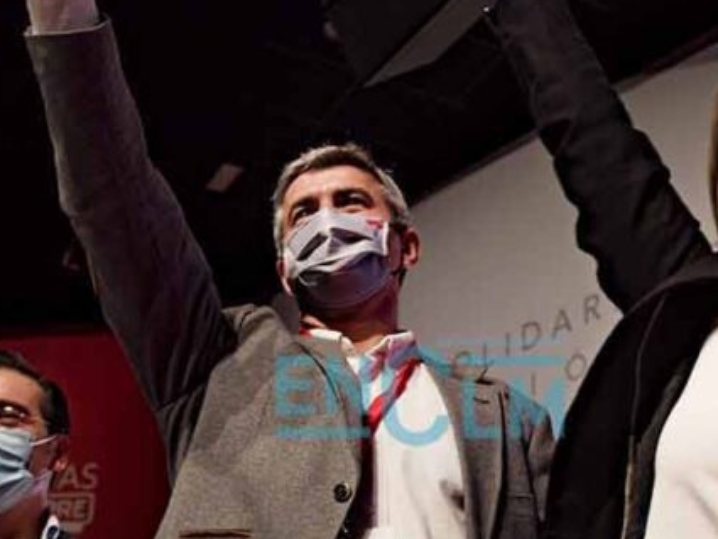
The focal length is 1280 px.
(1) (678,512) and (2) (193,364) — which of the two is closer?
(1) (678,512)

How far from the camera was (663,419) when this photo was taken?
4.76 feet

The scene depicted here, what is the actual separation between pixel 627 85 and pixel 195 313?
3.63m

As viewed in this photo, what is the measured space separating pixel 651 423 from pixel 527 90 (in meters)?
0.52

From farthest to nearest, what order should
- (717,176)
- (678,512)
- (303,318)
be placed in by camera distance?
(303,318)
(717,176)
(678,512)

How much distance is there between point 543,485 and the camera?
187 cm

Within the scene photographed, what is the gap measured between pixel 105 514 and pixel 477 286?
2.29 m

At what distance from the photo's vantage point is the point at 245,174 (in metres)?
6.40

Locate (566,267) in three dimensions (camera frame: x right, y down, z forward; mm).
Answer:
(816, -6, 5006)

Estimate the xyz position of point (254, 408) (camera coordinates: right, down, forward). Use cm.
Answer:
(-15, 20, 185)

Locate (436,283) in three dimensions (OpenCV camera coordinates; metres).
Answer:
(0.35, 0.06, 5.72)

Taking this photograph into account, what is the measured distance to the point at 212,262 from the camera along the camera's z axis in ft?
24.3

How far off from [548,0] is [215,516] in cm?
84

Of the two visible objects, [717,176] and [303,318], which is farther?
[303,318]

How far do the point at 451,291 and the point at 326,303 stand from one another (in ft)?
11.9

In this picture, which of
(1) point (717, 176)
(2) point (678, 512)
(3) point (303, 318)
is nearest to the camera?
(2) point (678, 512)

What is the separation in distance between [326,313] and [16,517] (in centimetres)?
82

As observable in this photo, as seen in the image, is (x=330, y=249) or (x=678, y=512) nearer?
(x=678, y=512)

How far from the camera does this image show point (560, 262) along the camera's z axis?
199 inches

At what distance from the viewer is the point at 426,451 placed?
182cm

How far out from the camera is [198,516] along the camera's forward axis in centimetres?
173

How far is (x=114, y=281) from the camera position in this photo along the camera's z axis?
6.07 feet

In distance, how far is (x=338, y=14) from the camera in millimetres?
4135
